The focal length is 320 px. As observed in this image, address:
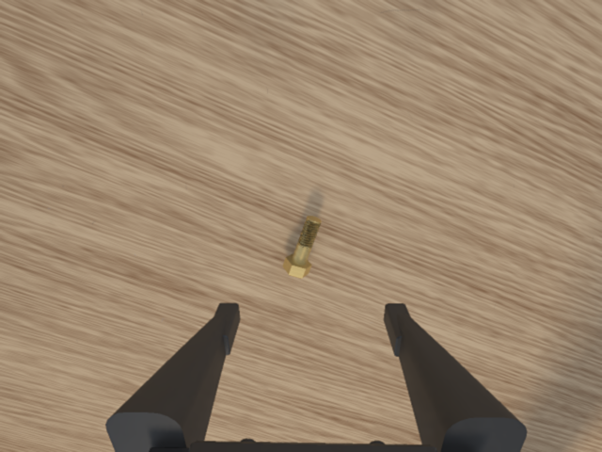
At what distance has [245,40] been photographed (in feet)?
0.645

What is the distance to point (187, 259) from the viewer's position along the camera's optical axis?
25.6 cm

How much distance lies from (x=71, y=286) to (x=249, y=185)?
0.178 m

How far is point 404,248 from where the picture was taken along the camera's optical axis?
0.253 m

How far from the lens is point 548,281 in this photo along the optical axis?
0.265 meters

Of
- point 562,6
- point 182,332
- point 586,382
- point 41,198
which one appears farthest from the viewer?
point 586,382

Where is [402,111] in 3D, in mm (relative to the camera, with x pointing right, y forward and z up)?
(68, 213, 77)

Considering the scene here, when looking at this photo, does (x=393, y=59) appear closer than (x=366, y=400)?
Yes

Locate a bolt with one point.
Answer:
[303,249]

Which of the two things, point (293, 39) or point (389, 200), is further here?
point (389, 200)

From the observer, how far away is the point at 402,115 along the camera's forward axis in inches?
8.42

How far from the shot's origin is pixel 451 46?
198 mm

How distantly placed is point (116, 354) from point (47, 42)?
0.831 ft

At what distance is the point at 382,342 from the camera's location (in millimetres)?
290

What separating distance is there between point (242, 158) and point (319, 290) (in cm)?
12.5

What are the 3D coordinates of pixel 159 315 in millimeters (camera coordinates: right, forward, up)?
(-124, 278, -79)

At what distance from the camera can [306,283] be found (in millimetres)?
265

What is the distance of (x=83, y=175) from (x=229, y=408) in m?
0.256
